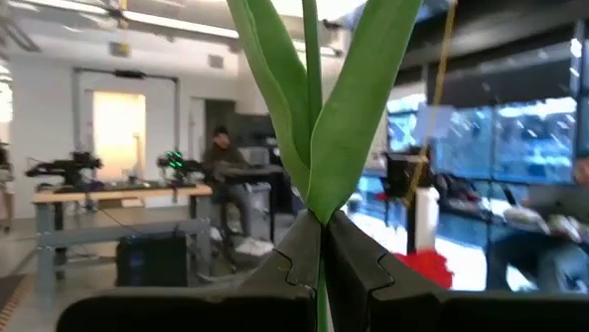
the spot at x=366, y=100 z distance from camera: 0.10m.
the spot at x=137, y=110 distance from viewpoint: 3.19m.
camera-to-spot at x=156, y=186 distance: 2.70m.
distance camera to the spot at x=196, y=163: 3.08m.
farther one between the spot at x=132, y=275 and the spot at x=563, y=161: The spot at x=563, y=161.
